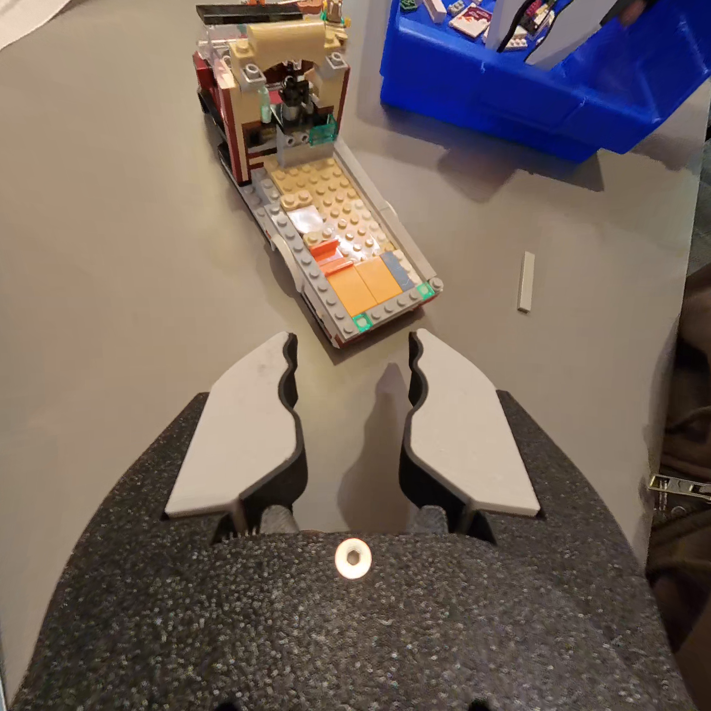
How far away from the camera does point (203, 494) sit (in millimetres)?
63

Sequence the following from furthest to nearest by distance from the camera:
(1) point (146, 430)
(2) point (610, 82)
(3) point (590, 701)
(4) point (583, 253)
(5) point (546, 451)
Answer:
(2) point (610, 82)
(4) point (583, 253)
(1) point (146, 430)
(5) point (546, 451)
(3) point (590, 701)

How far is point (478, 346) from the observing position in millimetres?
184

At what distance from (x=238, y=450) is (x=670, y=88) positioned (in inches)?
13.90

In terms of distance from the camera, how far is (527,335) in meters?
0.20

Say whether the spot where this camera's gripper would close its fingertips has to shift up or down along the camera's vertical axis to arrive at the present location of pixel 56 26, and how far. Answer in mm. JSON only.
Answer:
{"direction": "up", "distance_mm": 193}

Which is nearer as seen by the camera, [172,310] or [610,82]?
[172,310]

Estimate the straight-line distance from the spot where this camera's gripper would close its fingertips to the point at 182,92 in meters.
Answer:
0.20

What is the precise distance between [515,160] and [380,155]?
0.391 feet

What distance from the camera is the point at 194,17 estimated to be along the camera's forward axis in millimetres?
213

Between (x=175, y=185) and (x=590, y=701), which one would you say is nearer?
(x=590, y=701)

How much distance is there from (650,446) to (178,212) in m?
0.32

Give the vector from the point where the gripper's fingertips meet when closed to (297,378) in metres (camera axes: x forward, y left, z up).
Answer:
(0.010, 0.029, -0.022)

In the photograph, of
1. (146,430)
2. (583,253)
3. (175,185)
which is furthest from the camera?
(583,253)

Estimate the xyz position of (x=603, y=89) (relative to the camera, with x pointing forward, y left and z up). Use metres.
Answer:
(0.259, -0.215, 0.231)

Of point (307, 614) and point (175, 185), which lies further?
point (175, 185)

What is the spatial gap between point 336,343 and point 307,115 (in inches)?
4.68

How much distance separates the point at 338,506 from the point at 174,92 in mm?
265

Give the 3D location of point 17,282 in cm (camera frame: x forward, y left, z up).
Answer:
(13.8, 15.6, 3.4)

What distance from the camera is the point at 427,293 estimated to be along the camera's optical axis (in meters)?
0.16

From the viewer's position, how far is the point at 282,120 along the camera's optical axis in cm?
14.8

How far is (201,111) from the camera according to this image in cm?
19.0

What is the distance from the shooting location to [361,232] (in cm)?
16.5

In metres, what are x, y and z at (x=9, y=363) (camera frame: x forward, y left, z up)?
(0.128, 0.148, -0.004)

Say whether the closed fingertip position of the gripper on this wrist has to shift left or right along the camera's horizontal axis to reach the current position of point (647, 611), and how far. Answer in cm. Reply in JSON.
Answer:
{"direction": "right", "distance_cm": 4.7}

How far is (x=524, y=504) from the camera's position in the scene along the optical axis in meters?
0.06

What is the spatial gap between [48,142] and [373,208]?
0.18 metres
